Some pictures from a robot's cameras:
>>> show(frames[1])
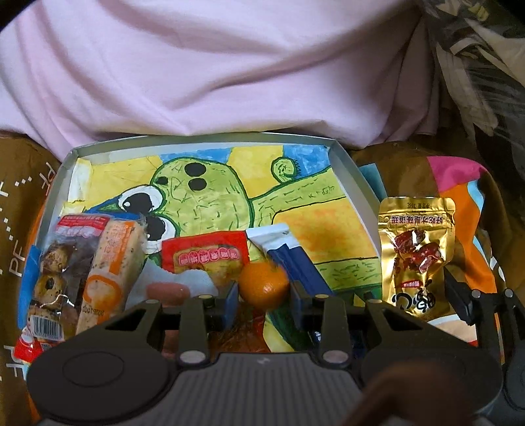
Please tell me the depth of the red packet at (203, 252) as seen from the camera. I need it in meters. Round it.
0.20
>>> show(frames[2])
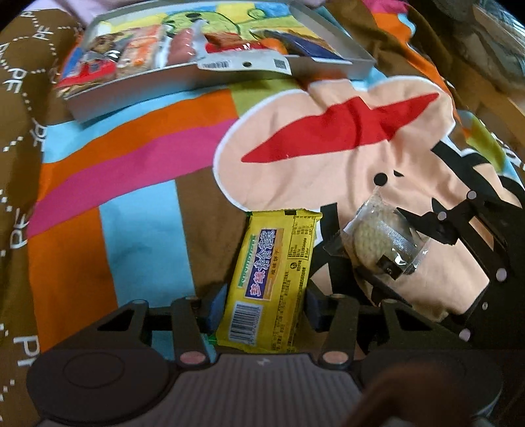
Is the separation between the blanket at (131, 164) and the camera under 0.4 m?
yes
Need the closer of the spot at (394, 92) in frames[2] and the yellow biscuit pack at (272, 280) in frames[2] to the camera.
yellow biscuit pack at (272, 280) in frames[2]
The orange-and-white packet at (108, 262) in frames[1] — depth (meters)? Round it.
0.16
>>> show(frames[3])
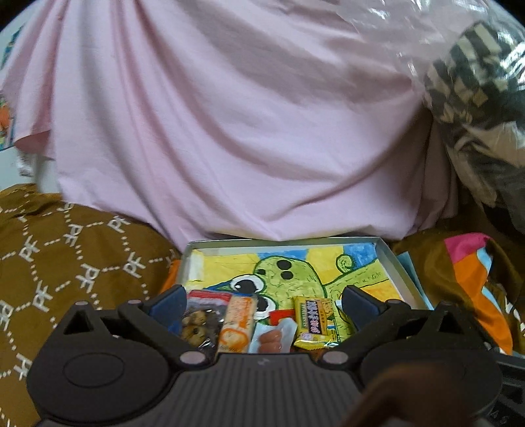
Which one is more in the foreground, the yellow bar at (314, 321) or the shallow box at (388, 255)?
yellow bar
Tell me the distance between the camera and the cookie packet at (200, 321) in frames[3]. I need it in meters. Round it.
0.26
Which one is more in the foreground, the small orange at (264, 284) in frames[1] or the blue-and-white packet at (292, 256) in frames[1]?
small orange
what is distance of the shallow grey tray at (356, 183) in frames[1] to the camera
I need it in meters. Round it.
0.28
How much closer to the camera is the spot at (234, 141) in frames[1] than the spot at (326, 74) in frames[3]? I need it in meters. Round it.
0.07
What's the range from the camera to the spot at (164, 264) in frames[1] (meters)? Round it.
0.19
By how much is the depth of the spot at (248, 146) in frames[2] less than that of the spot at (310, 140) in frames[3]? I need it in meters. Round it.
0.19
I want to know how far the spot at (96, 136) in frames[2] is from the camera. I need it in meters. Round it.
0.17
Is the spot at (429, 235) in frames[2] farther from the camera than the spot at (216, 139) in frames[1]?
no
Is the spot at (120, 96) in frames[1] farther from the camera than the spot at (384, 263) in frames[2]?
yes
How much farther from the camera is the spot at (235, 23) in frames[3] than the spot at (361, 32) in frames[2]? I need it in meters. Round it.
0.04
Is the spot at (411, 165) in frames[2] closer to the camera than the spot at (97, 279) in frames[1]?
no
